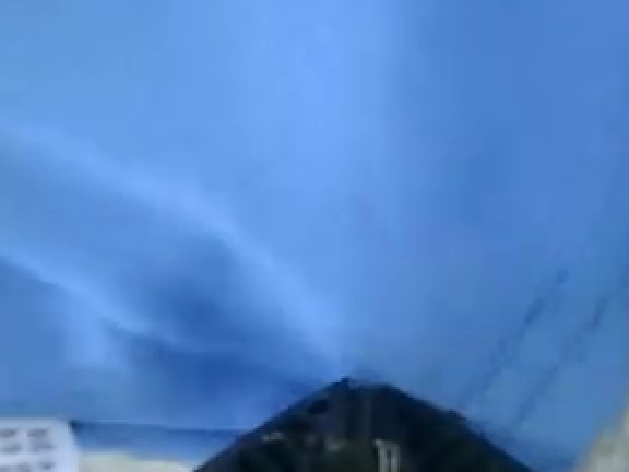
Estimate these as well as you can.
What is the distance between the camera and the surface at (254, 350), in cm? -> 12.9 centimeters
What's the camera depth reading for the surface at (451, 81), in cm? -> 10.7 centimeters
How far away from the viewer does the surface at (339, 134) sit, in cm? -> 11.2 centimeters
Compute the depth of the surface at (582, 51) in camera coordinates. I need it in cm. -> 10.2 centimeters
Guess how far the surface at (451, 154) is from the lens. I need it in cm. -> 11.1 centimeters
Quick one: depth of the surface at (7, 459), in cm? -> 13.2 centimeters
